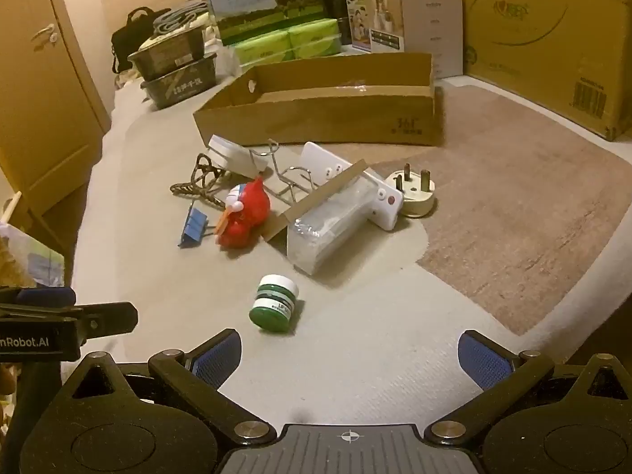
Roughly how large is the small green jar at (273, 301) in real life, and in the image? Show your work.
True size ~ 4.2 cm
Opposite edges: (266, 330), (280, 275)
Apparent size = sqrt((280 - 266)**2 + (330 - 275)**2) = 57 px
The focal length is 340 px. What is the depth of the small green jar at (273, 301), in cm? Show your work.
Depth = focal length * true size / apparent size = 340 * 4.2 / 57 = 25.1 cm
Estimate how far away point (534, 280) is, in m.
0.242
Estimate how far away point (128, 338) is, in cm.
25.3
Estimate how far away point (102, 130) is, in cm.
145.6
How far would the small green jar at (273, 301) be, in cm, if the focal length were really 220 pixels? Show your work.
Depth = focal length * true size / apparent size = 220 * 4.2 / 57 = 16.2 cm
